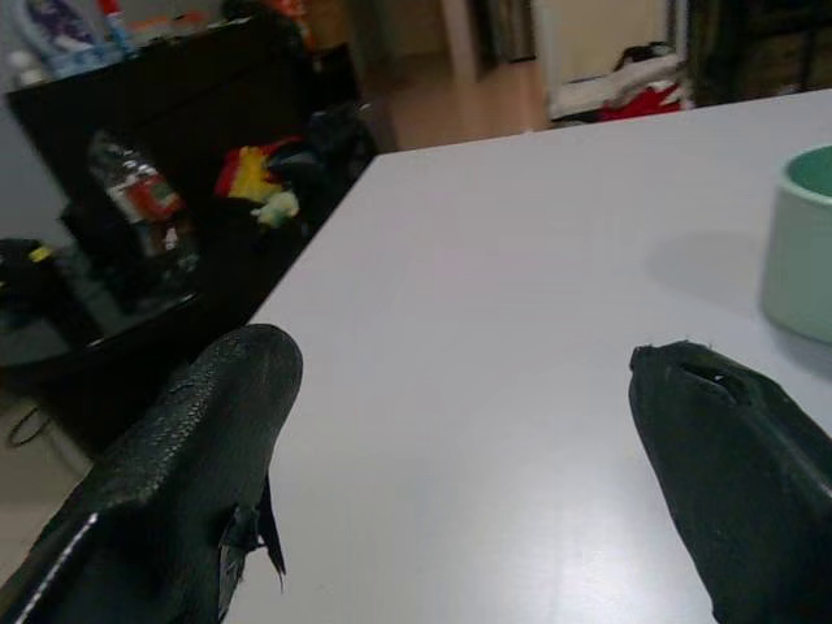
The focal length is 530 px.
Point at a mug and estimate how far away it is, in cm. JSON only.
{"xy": [801, 246], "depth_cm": 25.9}
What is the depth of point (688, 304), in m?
0.311
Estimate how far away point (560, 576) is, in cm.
20.1
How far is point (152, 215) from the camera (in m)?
1.425
